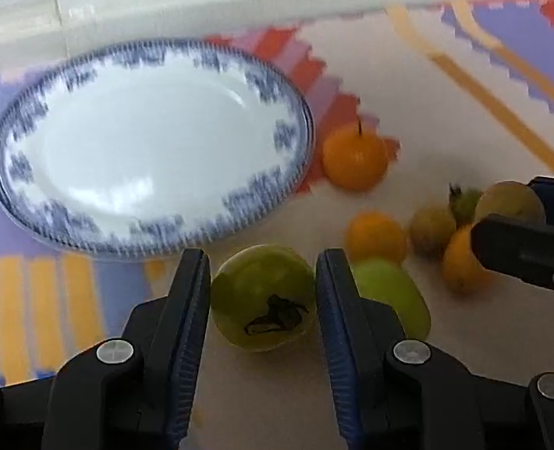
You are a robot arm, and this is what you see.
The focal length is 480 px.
camera-to-surface at [522, 317] distance - 0.23 m
Distance (the surface at [522, 317], the surface at [79, 316]) - 0.23 m
the surface at [542, 86] compared to the surface at [79, 316], nearer - The surface at [79, 316]
3D distance between the surface at [69, 352] and the surface at [531, 15] - 0.58 m
distance camera to the surface at [531, 15] - 0.48 m
camera-to-surface at [549, 130] distance - 0.34 m
the surface at [259, 79] camera distance - 0.35 m
